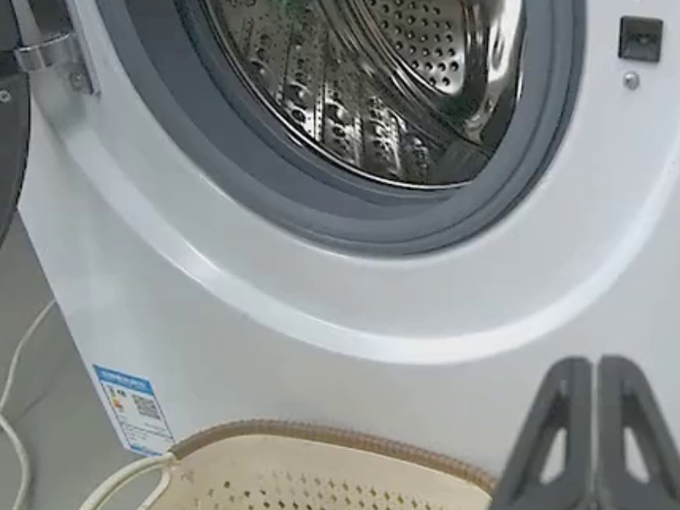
Operator: Check whether the distance from the camera to the spot at pixel column 561, row 30 is below 50 cm. (Y/N)
Robot: Y
Operator: Estimate the camera's range to the spot at pixel column 317, row 192.
Robot: 60.0 cm
Operator: Tell me the distance from the viewpoint to the spot at pixel column 313, row 306.
Robot: 62.2 cm
Operator: Straight-line distance, the spot at pixel column 152, row 418 to the spot at pixel column 32, row 428?
Robot: 24.3 cm
Operator: Distance of the spot at pixel column 652, row 114 from the lens?
Robot: 40.0 cm
Operator: What is the distance between the camera and the spot at pixel column 48, row 306?
Robot: 120.2 cm
Operator: Can you tell how far the spot at pixel column 152, row 418 is from the camera?
Robot: 79.4 cm
